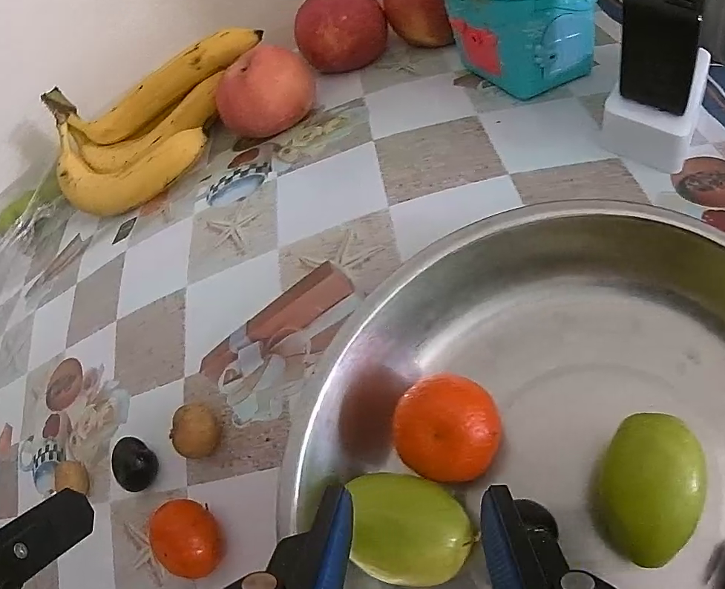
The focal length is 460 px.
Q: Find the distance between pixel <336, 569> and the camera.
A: I'd estimate 8.4 centimetres.
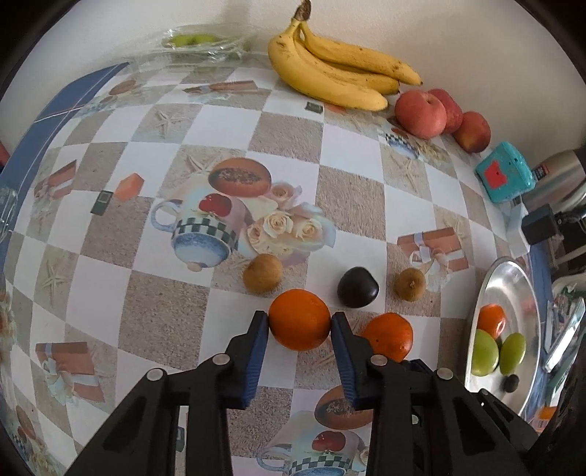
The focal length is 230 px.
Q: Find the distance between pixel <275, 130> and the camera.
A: I'd estimate 19.3 centimetres.
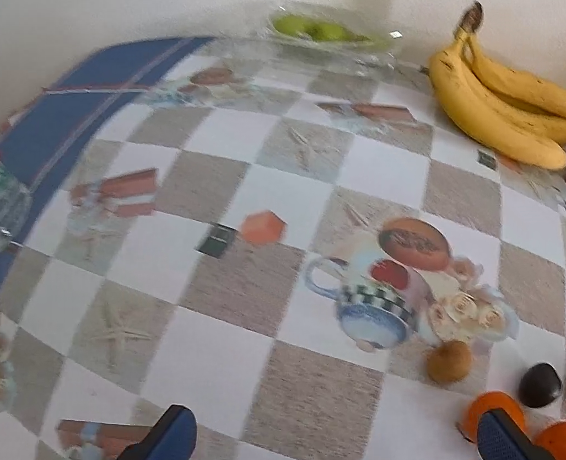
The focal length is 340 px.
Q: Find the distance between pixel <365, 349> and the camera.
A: I'd estimate 17.9 centimetres.
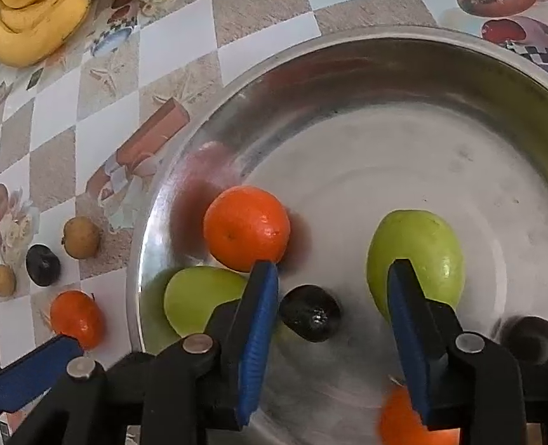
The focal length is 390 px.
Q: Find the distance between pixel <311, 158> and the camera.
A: I'd estimate 19.3 centimetres.
